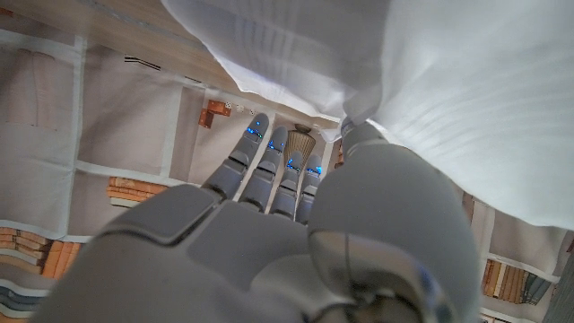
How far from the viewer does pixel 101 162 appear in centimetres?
40.9

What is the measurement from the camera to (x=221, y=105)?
413 mm

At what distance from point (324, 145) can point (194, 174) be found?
0.972 ft

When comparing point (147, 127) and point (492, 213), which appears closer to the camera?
point (147, 127)

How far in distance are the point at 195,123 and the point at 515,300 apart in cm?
110.1

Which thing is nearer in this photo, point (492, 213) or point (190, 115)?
point (190, 115)

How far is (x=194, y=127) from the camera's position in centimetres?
41.6

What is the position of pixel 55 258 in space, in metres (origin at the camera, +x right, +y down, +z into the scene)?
(-0.497, 0.186, 0.433)

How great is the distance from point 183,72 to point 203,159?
16.0cm

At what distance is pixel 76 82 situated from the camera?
38.0 centimetres

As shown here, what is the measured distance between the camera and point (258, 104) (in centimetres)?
41.9

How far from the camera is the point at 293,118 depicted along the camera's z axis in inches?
16.89

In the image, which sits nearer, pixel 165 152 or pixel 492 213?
pixel 165 152

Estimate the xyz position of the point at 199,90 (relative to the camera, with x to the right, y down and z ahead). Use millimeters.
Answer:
(-170, -143, 404)

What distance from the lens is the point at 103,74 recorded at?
0.382 m

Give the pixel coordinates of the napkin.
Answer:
[466,100]

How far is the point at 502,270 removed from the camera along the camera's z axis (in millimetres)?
637

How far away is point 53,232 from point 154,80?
1.228 feet
